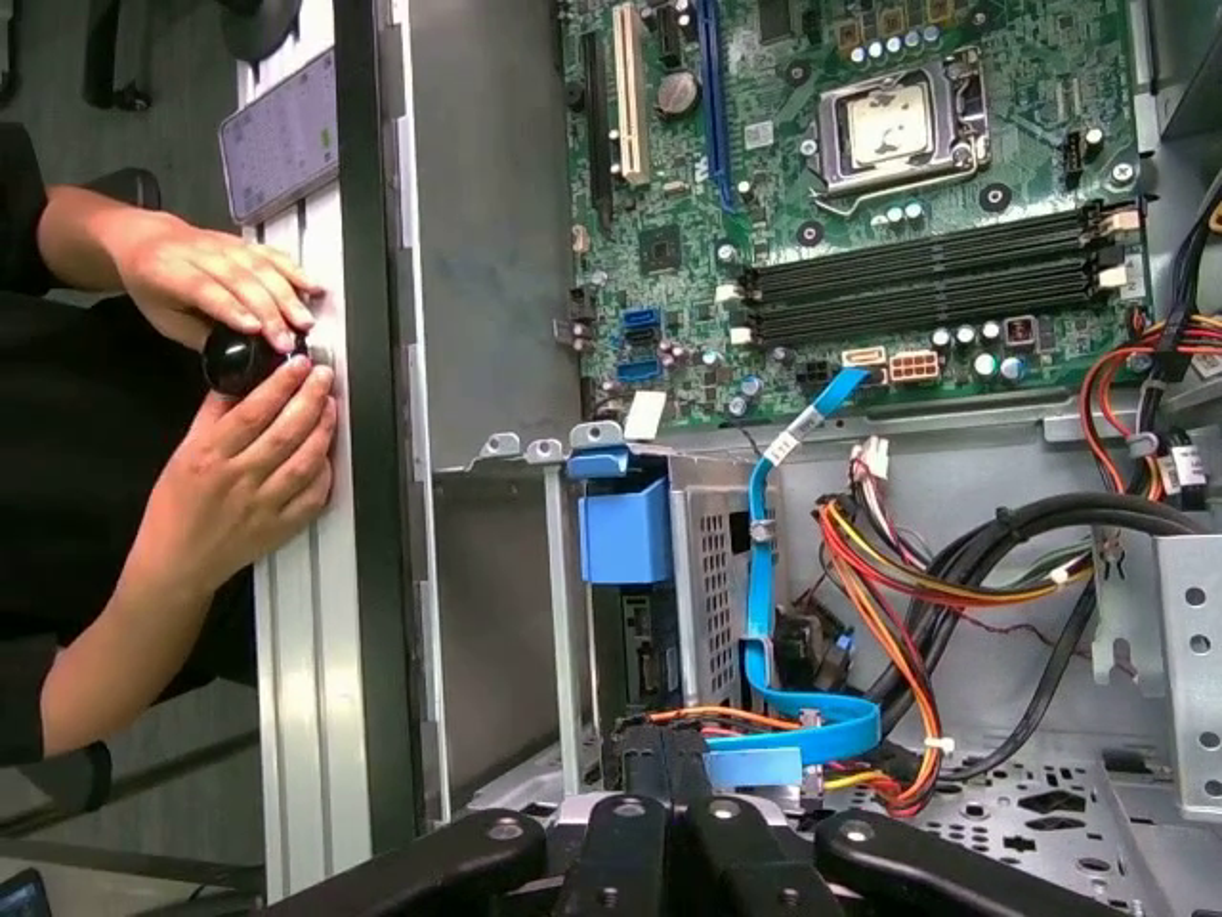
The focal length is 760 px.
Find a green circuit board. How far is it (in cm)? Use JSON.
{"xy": [1054, 56], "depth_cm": 30.4}
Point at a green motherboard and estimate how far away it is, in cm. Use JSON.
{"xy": [888, 186], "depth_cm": 32.9}
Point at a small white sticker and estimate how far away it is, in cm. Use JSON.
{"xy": [757, 134], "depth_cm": 35.5}
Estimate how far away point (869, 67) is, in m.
0.334
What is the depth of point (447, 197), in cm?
30.4
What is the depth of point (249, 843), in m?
1.528
